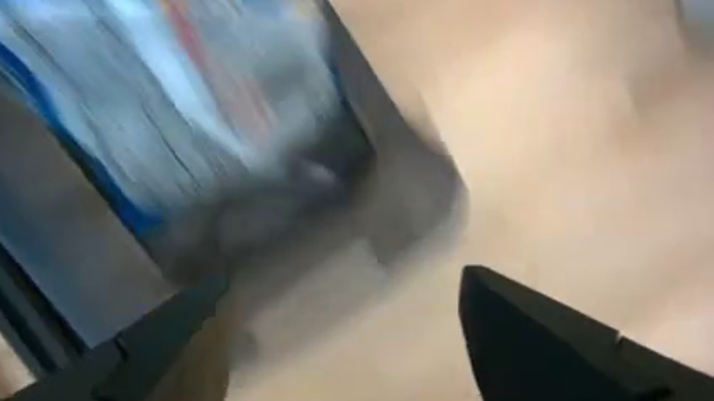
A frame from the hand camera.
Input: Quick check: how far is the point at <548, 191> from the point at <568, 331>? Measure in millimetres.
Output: approximately 221 millimetres
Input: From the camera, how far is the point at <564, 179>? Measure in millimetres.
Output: approximately 290 millimetres
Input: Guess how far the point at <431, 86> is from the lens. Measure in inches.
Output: approximately 10 inches
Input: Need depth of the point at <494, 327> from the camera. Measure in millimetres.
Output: approximately 95 millimetres
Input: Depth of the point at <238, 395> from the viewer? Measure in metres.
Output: approximately 0.28 metres
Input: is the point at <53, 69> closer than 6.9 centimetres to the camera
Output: no
